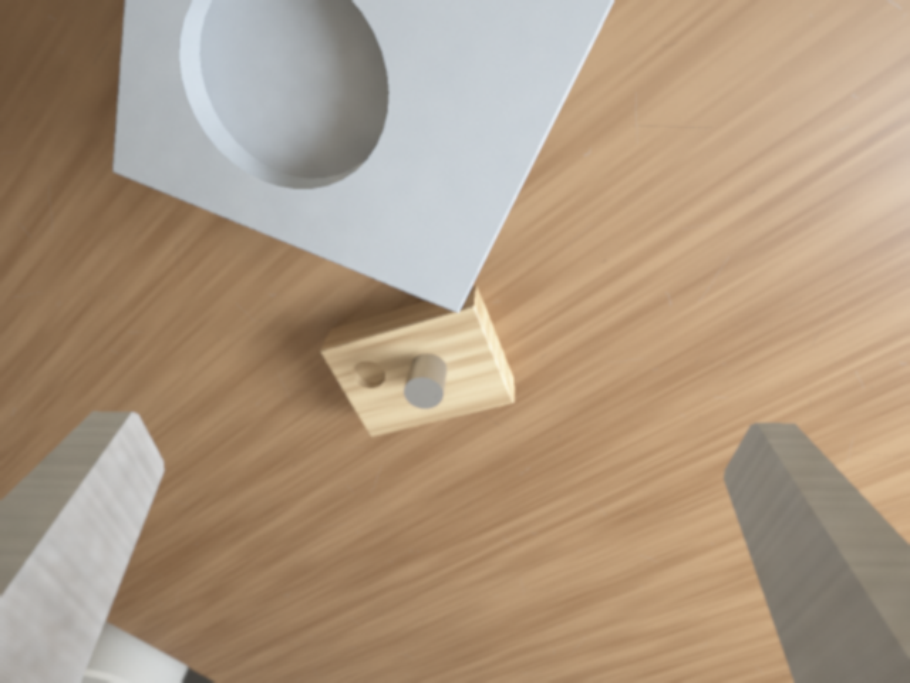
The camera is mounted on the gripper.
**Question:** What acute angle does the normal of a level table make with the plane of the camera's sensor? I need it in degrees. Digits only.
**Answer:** 57

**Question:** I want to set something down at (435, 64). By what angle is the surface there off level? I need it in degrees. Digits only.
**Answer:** 0

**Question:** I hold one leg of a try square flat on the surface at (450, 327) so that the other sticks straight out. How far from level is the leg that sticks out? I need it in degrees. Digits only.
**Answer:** 90

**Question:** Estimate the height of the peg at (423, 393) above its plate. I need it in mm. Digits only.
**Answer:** 16

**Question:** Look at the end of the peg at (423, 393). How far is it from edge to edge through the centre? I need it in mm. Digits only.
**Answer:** 15

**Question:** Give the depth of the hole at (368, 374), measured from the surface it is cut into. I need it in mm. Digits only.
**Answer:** 4

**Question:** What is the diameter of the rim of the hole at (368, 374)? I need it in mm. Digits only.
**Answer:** 14

